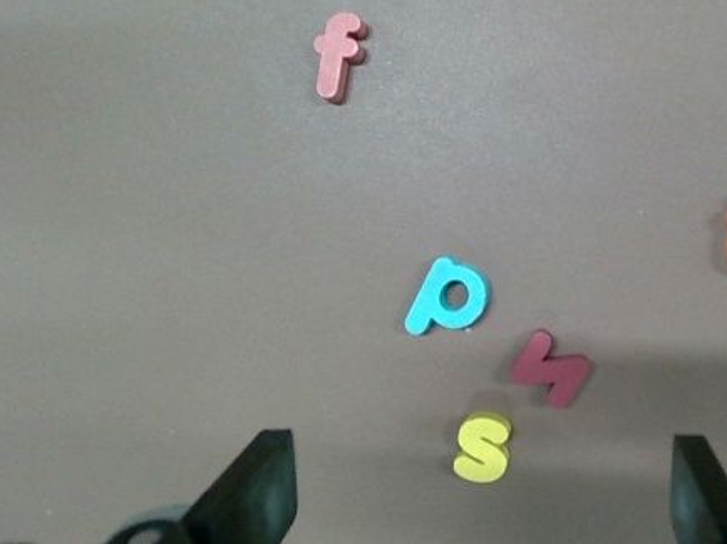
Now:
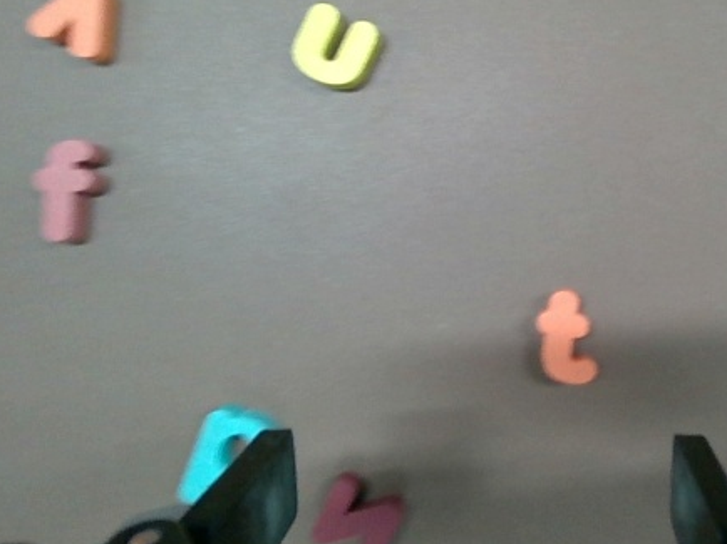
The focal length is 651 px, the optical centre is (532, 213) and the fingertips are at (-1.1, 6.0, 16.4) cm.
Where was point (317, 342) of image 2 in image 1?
[530, 211]
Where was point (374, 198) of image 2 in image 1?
[593, 92]
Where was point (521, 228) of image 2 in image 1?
[723, 132]
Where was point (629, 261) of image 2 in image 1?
out of view
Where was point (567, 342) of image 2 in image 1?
out of view
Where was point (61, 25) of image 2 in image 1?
out of view
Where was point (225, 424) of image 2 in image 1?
[448, 270]
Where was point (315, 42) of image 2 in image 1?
out of view
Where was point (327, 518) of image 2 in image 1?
[523, 363]
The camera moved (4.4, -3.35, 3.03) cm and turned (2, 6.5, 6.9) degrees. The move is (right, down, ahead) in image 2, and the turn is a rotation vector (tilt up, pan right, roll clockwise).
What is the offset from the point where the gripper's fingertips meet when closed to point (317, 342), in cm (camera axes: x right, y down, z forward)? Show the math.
In image 1: (530, 211)
Lens distortion: small
Corrected for the turn = (530, 211) rotated by (-2, -6.5, -6.9) degrees = (457, 238)
Disparity in x = 457 - 317 = 140 px
Pixels from centre = 457 - 532 = -75 px
Depth = (focal length · move right - pixels from centre · move ahead) / disparity = (651 · 4.4 - (-75) · 3.03) / 140 = (2864.4 - (-227.25)) / 140 = 3091.65 / 140 = 22.1 cm
Right of the camera = (x - centre x) · depth / focal length = (317 - 532) · 22.1 / 651 = -7.3 cm
Down from the camera = (y - centre y) · depth / focal length = (342 - 213) · 22.1 / 651 = 4.4 cm
From the fingertips = (right, down, depth) - fingertips = (-7.3, 4.4, 22.1) - (-1.1, 6.0, 16.4) = (-6.2, -1.6, 5.7) cm
Between the fingers? no
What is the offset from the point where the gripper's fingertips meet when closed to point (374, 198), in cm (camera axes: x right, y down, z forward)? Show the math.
In image 1: (593, 92)
Lens distortion: small
Corrected for the turn = (593, 92) rotated by (-2, -6.5, -6.9) degrees = (506, 114)
Disparity in x = 506 - 374 = 132 px
Pixels from centre = 506 - 532 = -26 px
Depth = (focal length · move right - pixels from centre · move ahead) / disparity = (651 · 4.4 - (-26) · 3.03) / 132 = (2864.4 - (-78.78)) / 132 = 2943.18 / 132 = 22.3 cm
Right of the camera = (x - centre x) · depth / focal length = (374 - 532) · 22.3 / 651 = -5.4 cm
Down from the camera = (y - centre y) · depth / focal length = (198 - 213) · 22.3 / 651 = -0.5 cm
From the fingertips = (right, down, depth) - fingertips = (-5.4, -0.5, 22.3) - (-1.1, 6.0, 16.4) = (-4.3, -6.5, 5.9) cm
Between the fingers? no
